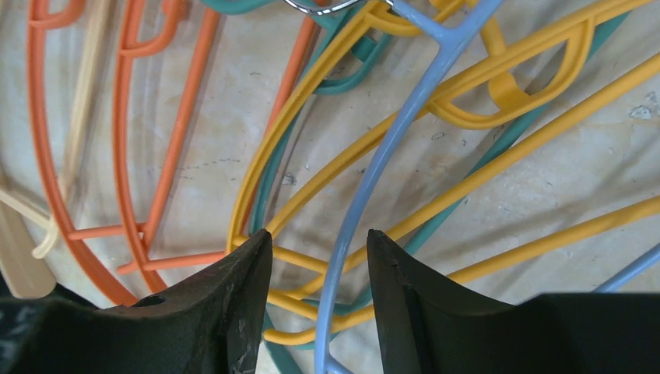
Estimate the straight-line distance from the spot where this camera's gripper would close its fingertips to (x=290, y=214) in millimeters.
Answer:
31

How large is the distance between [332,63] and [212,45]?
0.08m

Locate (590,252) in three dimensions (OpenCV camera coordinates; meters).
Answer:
(0.129, 0.031, 0.165)

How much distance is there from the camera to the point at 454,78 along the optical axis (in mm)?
135

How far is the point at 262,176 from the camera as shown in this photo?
0.595ft

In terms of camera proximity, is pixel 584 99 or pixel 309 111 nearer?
pixel 584 99

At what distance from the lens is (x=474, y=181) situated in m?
0.15

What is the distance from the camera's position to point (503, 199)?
0.556 feet

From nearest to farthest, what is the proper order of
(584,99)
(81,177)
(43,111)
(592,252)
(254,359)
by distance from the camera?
1. (254,359)
2. (584,99)
3. (592,252)
4. (43,111)
5. (81,177)

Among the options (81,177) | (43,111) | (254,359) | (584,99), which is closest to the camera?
(254,359)

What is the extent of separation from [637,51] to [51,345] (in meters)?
0.21

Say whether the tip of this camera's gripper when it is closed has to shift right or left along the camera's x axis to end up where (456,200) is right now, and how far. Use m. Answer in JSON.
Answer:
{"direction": "right", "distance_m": 0.064}

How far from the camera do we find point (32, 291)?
25.3 cm

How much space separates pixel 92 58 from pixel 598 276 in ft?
1.00

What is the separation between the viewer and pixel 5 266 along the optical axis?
0.24 meters

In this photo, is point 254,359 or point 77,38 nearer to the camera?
point 254,359

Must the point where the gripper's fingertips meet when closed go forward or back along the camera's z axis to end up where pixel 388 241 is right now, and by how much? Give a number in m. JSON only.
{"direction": "back", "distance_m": 0.024}

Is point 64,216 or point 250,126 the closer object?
point 250,126

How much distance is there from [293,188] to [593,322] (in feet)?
0.56

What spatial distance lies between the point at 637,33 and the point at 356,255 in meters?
0.16

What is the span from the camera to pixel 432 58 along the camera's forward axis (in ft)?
0.54

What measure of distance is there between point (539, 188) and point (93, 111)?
0.27 metres

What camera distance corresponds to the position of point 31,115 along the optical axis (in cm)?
19.9

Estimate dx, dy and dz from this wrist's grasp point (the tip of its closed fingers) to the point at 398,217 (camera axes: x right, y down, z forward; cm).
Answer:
(4.2, -0.5, 3.6)

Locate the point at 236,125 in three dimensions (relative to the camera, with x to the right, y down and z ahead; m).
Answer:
(-0.055, -0.037, 0.197)

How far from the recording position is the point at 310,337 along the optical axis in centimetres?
19.6

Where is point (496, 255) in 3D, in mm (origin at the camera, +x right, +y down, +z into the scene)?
(88, 35, 176)
